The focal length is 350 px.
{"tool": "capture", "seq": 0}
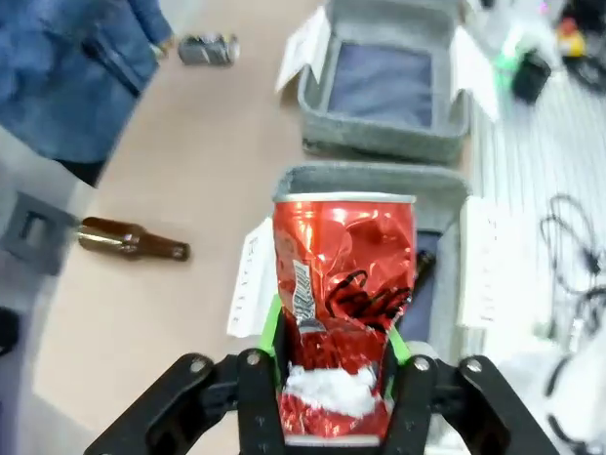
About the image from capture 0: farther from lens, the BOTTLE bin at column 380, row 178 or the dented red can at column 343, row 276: The BOTTLE bin.
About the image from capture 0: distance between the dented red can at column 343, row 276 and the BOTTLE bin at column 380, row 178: 29.8 centimetres.
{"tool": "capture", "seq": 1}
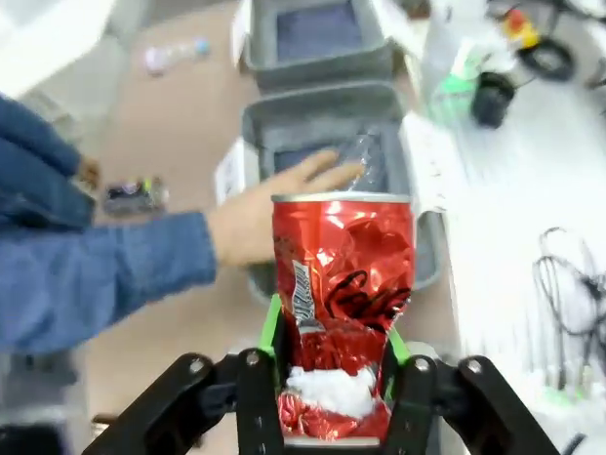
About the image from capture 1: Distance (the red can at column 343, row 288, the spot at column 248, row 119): 41.3 centimetres.
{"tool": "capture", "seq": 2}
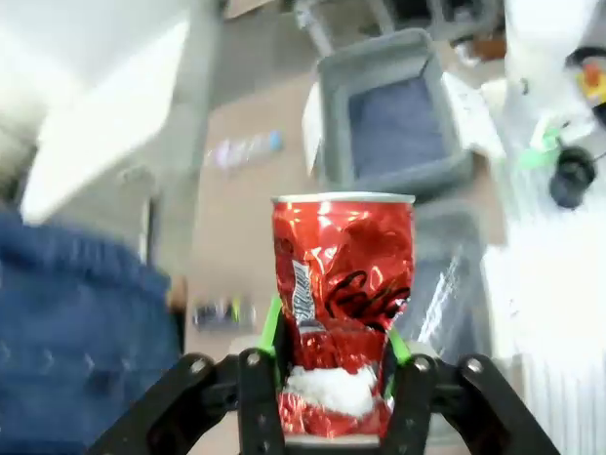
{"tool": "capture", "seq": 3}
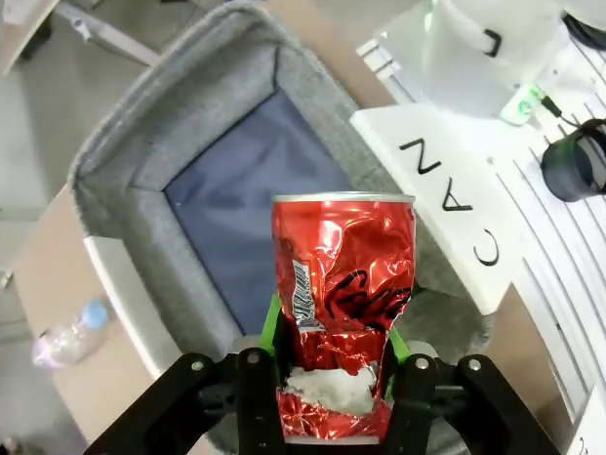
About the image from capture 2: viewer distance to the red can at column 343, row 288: 11.3 centimetres.
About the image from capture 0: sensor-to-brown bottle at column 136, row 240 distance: 45.7 centimetres.
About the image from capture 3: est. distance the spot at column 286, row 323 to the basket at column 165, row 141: 24.9 centimetres.
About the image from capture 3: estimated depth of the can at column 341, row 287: 11.3 centimetres.
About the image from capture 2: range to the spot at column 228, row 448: 53.5 centimetres.
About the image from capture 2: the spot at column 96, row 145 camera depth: 123.1 centimetres.
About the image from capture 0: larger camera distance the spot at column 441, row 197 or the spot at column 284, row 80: The spot at column 284, row 80.
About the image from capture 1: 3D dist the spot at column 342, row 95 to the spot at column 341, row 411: 43.9 centimetres.
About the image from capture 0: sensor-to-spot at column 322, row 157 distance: 51.2 centimetres.
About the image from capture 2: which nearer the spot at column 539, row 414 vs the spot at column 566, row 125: The spot at column 539, row 414.
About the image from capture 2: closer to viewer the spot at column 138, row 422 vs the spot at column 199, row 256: The spot at column 138, row 422.
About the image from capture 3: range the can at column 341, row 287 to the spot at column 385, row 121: 12.0 centimetres.
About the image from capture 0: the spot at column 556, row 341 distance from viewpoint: 46.8 centimetres.
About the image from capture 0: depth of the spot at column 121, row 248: 45.6 centimetres.
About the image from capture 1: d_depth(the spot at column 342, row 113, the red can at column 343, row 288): 39.4 centimetres.
